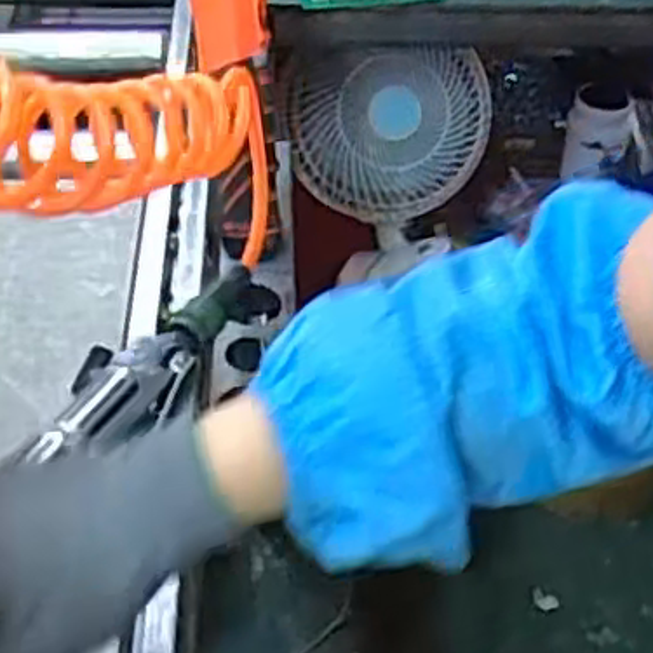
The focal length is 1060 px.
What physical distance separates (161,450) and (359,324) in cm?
9.5

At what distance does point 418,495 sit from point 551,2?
1.949 ft

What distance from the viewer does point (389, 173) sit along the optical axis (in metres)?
1.042

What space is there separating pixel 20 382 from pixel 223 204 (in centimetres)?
18.0

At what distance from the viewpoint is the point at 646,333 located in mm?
386

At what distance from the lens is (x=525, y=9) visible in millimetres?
877

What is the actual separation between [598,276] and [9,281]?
38.2 cm

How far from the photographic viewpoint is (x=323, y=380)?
41.0cm

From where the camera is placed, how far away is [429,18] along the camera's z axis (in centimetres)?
87.1

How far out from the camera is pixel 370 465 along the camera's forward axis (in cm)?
40.6

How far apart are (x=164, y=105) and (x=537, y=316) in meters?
0.259

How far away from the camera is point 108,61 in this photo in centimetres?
89.6

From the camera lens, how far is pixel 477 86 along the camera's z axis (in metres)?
1.006

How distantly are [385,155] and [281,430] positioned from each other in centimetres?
65.0

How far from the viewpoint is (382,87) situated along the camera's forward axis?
992mm

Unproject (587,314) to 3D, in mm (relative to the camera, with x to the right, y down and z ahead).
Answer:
(100, -5, 401)

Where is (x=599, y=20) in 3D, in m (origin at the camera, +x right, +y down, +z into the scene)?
(0.236, -0.265, 0.882)

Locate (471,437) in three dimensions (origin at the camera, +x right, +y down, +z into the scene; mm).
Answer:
(58, 43, 421)
